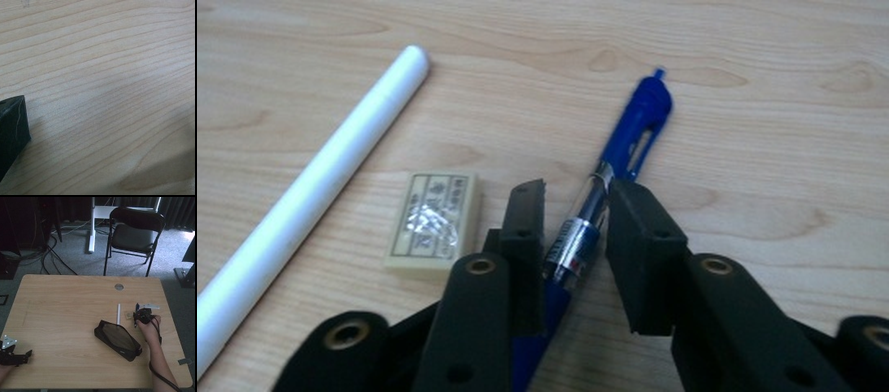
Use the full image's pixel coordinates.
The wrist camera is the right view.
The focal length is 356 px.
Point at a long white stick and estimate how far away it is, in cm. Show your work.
Position in the image: (336, 156)
Edge pixels: (284, 195), (317, 220)
Apparent size = √((317 − 284)² + (220 − 195)²) = 41 px
True size ≈ 1.3 cm
Distance = focal length × true size / apparent size = 356 × 1.3 / 41 = 11.3 cm
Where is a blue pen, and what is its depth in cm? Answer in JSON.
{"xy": [638, 122], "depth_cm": 12.2}
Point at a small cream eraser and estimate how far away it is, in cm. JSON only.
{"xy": [434, 221], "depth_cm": 10.4}
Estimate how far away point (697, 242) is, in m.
0.111
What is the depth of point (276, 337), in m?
0.101
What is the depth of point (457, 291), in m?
0.062
